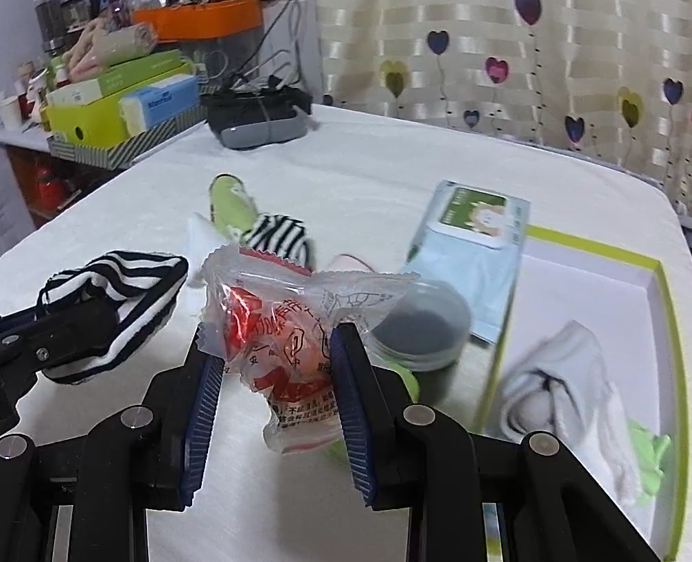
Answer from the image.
More than 70 cm between the camera and the spot at (620, 367)?
(A) Yes
(B) No
Answer: B
From where this photo was taken, how far away is the spot at (224, 99)?
(A) 32.0 cm
(B) 54.7 cm
Answer: B
What depth does the camera see the spot at (139, 332) at?
(A) 26.0 cm
(B) 15.9 cm
Answer: B
Tell me how far into the scene the spot at (388, 16) sits, measured from the camera.
(A) 285.9 cm
(B) 66.4 cm
(C) 32.0 cm
(D) 137.8 cm
Answer: B
Could you work out the distance between the spot at (61, 25) and the spot at (15, 275)?
(A) 97.0 cm
(B) 201.5 cm
Answer: A
The spot at (61, 25): how much farther than the spot at (520, 535)?
(A) 77.3 cm
(B) 36.2 cm
(C) 52.9 cm
(D) 24.8 cm
Answer: A
distance from the spot at (520, 535) to the spot at (388, 16)?
(A) 79.8 cm
(B) 26.3 cm
(C) 45.8 cm
Answer: A
